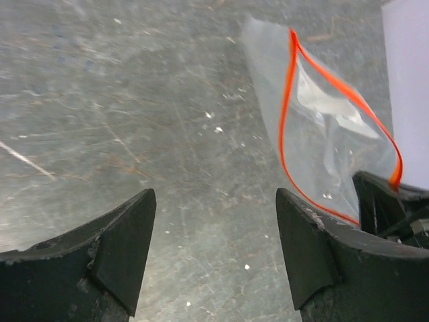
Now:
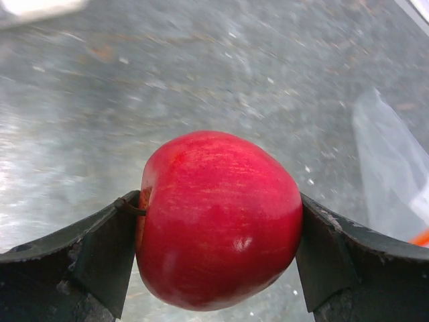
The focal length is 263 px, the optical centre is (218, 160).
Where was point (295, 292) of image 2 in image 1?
[246, 266]
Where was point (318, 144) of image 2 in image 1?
[215, 86]
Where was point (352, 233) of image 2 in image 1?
on the gripper
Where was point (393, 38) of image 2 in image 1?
out of view
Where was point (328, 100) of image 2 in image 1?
[211, 37]
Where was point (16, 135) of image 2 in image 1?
out of view
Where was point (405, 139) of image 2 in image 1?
[337, 71]
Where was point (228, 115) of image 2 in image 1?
[67, 64]
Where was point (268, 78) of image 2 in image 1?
[113, 18]
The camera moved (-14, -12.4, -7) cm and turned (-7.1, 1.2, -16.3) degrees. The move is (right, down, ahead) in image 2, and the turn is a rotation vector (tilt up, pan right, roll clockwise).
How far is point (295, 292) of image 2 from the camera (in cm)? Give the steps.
Same point in image 1: (246, 266)
Lens distortion: small
Corrected for the turn = (246, 266) rotated by (7.1, -1.2, 16.3) degrees = (214, 233)
Disparity in x = 214 - 295 = -81 px
Pixels from centre = 214 - 218 = -4 px
Depth = (focal length * move right - pixels from centre * move ahead) / disparity = (263 * (-14) - (-4) * (-7)) / (-81) = (-3682 - 28) / (-81) = -3710 / (-81) = 45.8 cm
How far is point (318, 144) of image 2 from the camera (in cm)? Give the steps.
Same point in image 1: (215, 86)
Lens distortion: small
Corrected for the turn = (215, 86) rotated by (7.1, -1.2, 16.3) degrees = (236, 51)
Disparity in y = 51 - 144 = -93 px
Pixels from centre = 51 - 160 = -109 px
Depth = (focal length * move down - pixels from centre * move ahead) / disparity = (263 * (-12.4) - (-109) * (-7)) / (-93) = (-3261.2 - 763) / (-93) = -4024.2 / (-93) = 43.3 cm
